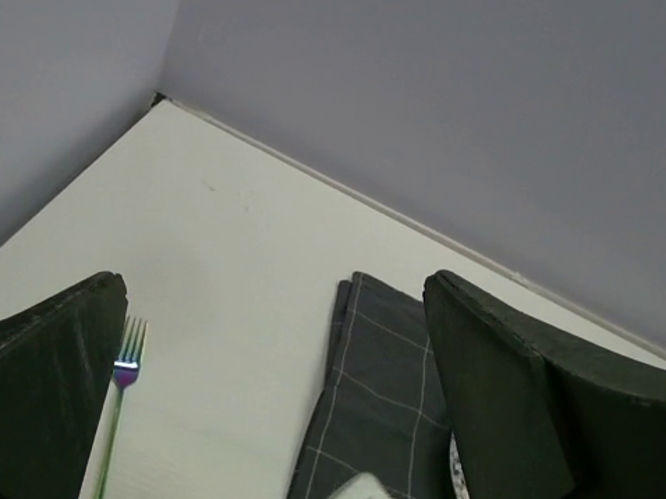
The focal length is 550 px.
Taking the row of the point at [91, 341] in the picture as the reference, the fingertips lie above it.
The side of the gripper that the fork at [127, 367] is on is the left.
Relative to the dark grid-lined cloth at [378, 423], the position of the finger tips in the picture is higher.
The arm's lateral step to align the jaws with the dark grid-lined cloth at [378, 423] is 8.4 cm to the right.
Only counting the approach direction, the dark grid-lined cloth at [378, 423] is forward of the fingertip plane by 9.5 cm.
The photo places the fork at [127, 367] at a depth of 46.3 cm.
